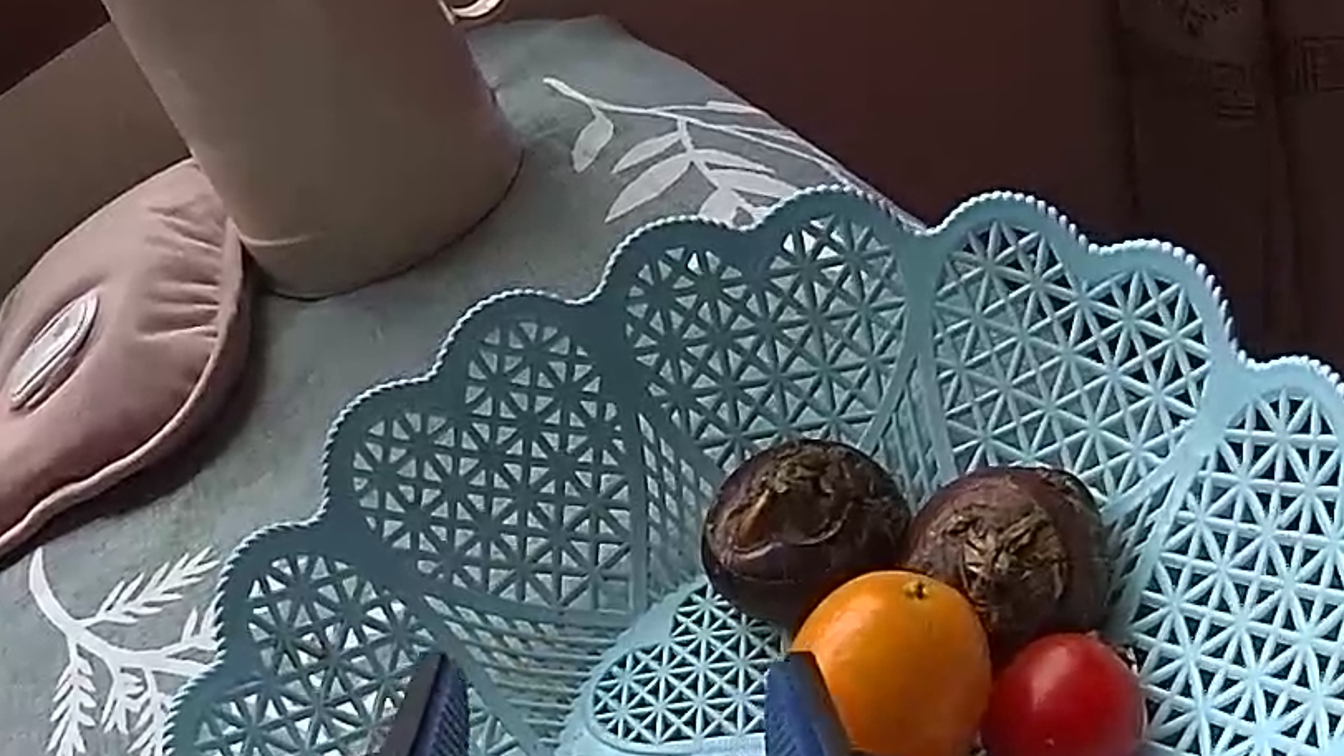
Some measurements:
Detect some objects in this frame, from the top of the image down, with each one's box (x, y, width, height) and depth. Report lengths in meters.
- dark brown round vegetable: [701, 439, 209, 189]; 0.198 m
- dark brown round vegetable: [903, 466, 207, 199]; 0.173 m

